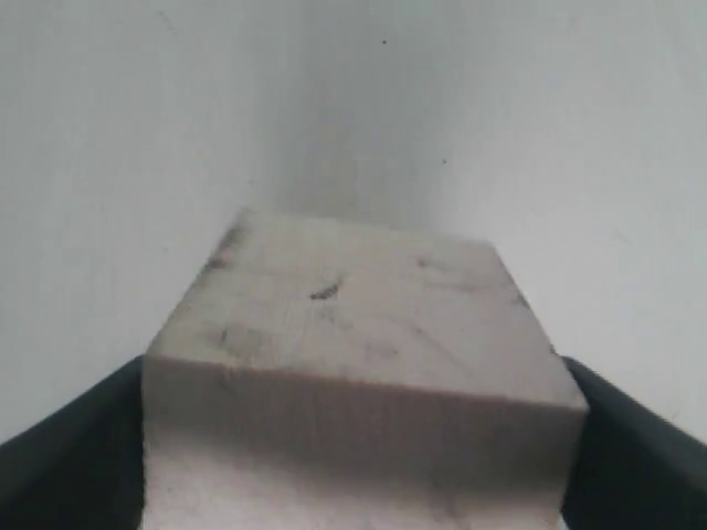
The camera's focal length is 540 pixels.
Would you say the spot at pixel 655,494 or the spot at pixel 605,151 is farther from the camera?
The spot at pixel 605,151.
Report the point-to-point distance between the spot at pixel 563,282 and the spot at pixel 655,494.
15.7 cm.
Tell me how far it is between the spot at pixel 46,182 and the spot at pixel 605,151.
24.6 cm.
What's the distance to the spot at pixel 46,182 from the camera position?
23.6 cm.
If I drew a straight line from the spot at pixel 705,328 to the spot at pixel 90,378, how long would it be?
24.3 cm.
